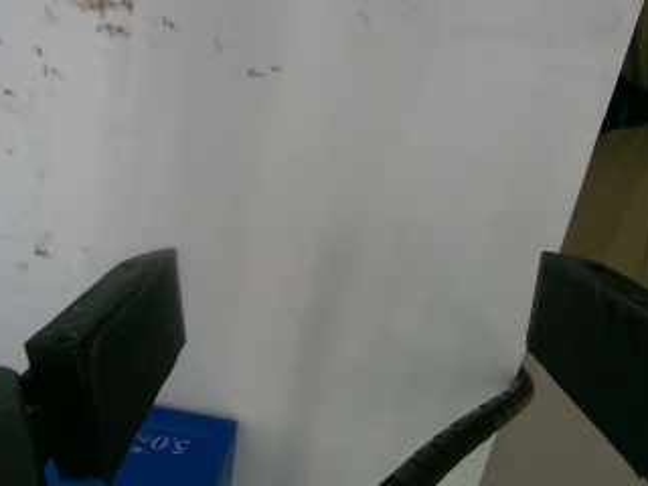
1. Along the viewing direction, how far away is the spot at (x=223, y=239)?
1) 111 millimeters
2) 222 millimeters
3) 443 millimeters
2
2. Checking: how far is the spot at (x=349, y=373) from my camera right now?
1) 236 millimeters
2) 115 millimeters
1
3. I'd like the distance from the camera to the spot at (x=199, y=389).
1) 473 millimeters
2) 931 millimeters
3) 240 millimeters
4) 1833 millimeters
3
4. What's the distance to the spot at (x=349, y=262) from the camera position?
1) 223 millimeters
2) 98 millimeters
3) 65 millimeters
4) 148 millimeters
1
5. Where along the depth axis is the spot at (x=49, y=150), counting from the camera?
1) 214 millimeters
2) 99 millimeters
3) 462 millimeters
4) 46 millimeters
1
6. Camera distance of the spot at (x=472, y=92)?
1) 127 millimeters
2) 79 millimeters
3) 204 millimeters
4) 49 millimeters
3
